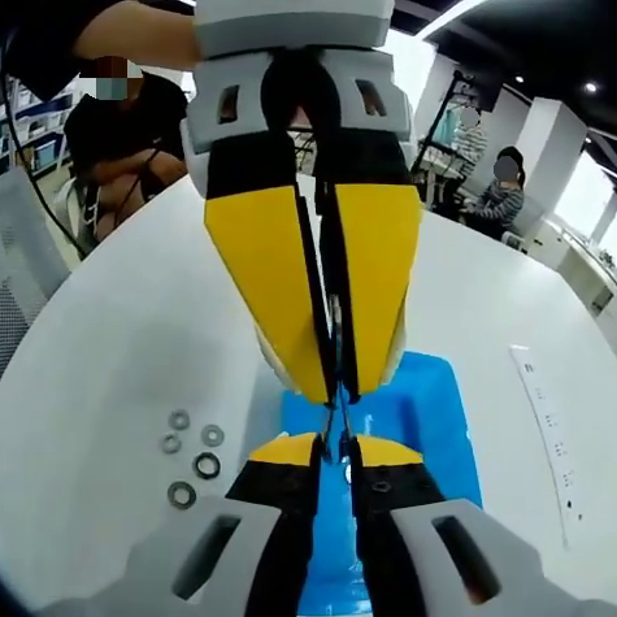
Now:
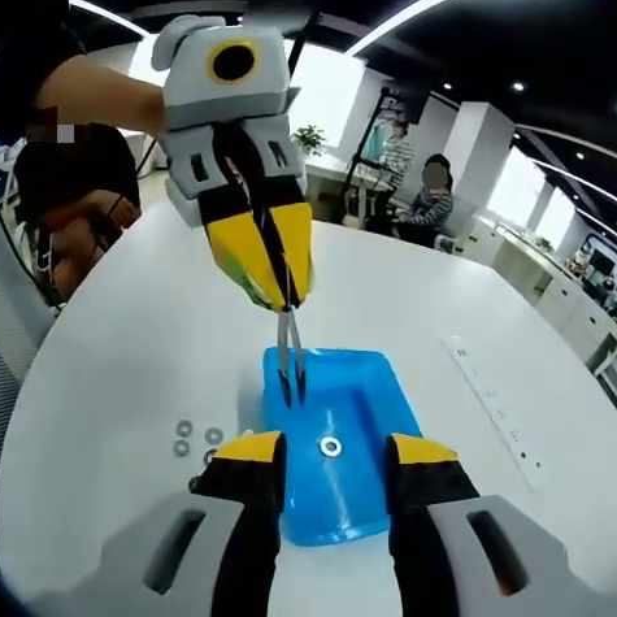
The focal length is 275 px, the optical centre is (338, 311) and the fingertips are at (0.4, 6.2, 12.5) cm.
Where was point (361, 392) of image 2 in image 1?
[410, 401]
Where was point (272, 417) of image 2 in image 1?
[288, 418]
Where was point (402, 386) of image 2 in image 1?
[463, 402]
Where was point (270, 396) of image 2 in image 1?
[292, 395]
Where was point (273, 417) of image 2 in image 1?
[289, 418]
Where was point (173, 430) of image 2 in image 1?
[166, 421]
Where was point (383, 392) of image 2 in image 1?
[440, 407]
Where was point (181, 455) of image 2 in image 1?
[168, 453]
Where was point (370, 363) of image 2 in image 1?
[432, 369]
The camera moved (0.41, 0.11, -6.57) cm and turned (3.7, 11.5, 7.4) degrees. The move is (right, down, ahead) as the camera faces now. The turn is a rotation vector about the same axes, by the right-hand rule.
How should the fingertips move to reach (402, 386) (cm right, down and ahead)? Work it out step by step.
Same point in image 1: (463, 402)
Lens distortion: too large to triangulate
Estimated depth ≈ 32.0 cm
Right of the camera ≈ 7.8 cm
Down from the camera ≈ 9.1 cm
From the fingertips = (right, down, depth) − fingertips = (7.8, 9.1, 32.0) − (0.4, 6.2, 12.5) = (7.4, 2.9, 19.5) cm
Between the fingers? no
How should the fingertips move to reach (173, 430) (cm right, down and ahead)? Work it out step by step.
Same point in image 1: (166, 421)
Lens distortion: significant, but it mostly cancels in the depth
Without the rotation = (166, 421) rotated by (-3.7, -11.5, -7.4) degrees = (90, 493)
Parallax in x = 90 − 173 = -83 px
Pixels from centre = 90 − 338 = -248 px
Depth = (focal length × move right − pixels from centre × move ahead) ÷ parallax = (275 × 0.41 − (-248) × (-6.57)) ÷ (-83) = (112.75 − 1629.36) ÷ (-83) = -1516.61 ÷ (-83) = 18.3 cm
Right of the camera ≈ -13.7 cm
Down from the camera ≈ 9.9 cm
From the fingertips = (right, down, depth) − fingertips = (-13.7, 9.9, 18.3) − (0.4, 6.2, 12.5) = (-14.1, 3.7, 5.8) cm
Between the fingers? no
